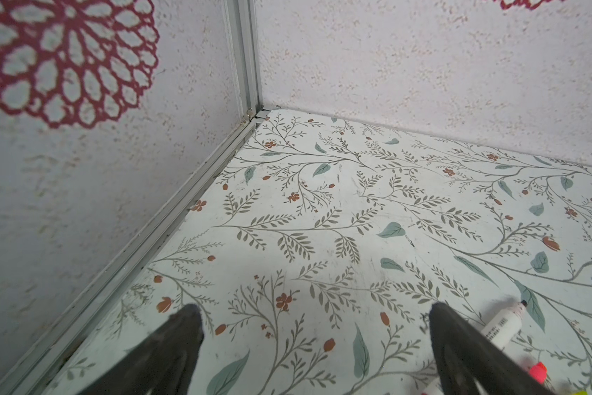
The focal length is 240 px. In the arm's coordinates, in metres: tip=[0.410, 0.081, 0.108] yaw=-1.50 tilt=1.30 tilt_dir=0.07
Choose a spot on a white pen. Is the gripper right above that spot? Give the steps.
White pen: at (503, 325)
Going straight down, the gripper lands at: (312, 380)
Gap right in the image ≈ 0.147 m
Gap up in the image ≈ 0.030 m
Image right, in the arm's axes = (cos(yaw), sin(yaw)) = (cos(-1.50), sin(-1.50)) = (0.071, -0.997)
Image up, in the arm's axes = (-sin(yaw), cos(yaw)) = (0.997, 0.071)
Move = gap right * image right + gap up * image up = 0.147 * (0.071, -0.997) + 0.030 * (0.997, 0.071) = (0.040, -0.144) m
Goal = tip + move = (0.410, 0.081) + (0.040, -0.144) = (0.450, -0.063) m
Distance to move = sqrt(0.040^2 + (-0.144)^2) = 0.149 m
Lined up (within 0.02 m)? 0.149 >= 0.02, so no
